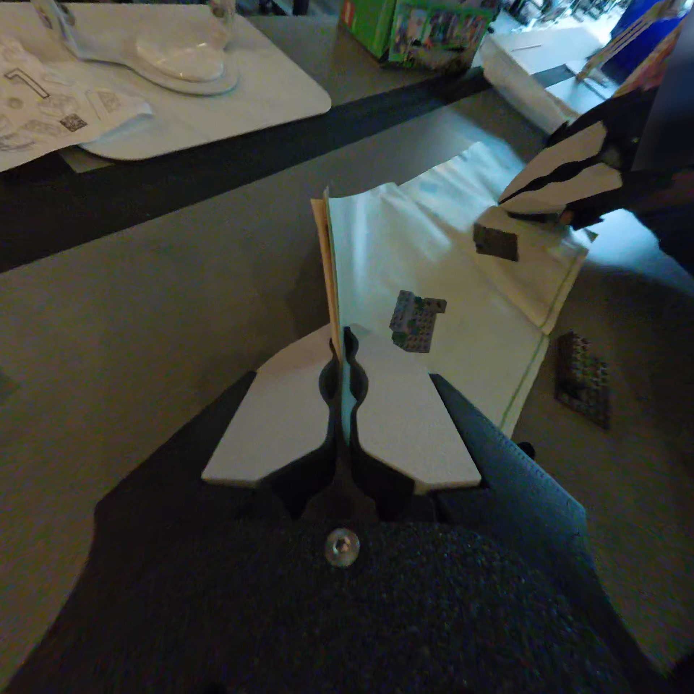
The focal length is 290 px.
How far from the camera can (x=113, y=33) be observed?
0.228 m

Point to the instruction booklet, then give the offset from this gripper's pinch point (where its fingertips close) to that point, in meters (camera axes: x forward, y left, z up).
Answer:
[432,262], offset (0.091, -0.070, 0.059)

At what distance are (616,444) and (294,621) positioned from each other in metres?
0.280

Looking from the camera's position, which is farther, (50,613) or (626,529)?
(626,529)

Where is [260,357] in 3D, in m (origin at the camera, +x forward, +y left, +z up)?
(0.165, 0.049, -0.006)

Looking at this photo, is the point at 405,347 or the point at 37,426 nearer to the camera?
the point at 37,426

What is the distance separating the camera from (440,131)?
0.340 m

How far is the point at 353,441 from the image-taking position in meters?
0.074

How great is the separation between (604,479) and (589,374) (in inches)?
2.94

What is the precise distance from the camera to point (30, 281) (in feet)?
0.476

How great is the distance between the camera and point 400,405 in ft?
0.273

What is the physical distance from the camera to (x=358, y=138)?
0.928 feet

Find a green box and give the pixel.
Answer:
[413, 34]

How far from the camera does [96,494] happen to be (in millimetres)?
120

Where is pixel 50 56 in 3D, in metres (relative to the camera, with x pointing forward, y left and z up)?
(0.200, 0.204, 0.200)

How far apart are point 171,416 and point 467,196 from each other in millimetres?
319

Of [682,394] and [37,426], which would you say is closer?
[37,426]

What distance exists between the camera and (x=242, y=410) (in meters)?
0.080

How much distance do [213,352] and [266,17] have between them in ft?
1.338

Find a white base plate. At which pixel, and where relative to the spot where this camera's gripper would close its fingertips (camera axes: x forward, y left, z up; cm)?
(244,94), offset (10.9, 8.8, 21.0)
